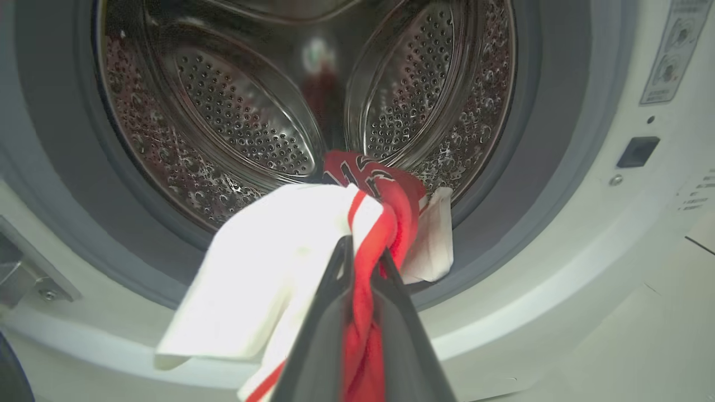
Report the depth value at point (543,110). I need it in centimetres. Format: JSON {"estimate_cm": 16.4}
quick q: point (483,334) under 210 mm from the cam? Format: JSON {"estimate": false}
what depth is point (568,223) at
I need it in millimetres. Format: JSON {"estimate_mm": 200}
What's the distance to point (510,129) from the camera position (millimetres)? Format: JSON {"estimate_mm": 188}
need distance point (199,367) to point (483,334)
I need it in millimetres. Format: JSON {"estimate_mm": 270}
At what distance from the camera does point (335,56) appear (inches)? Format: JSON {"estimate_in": 15.4}
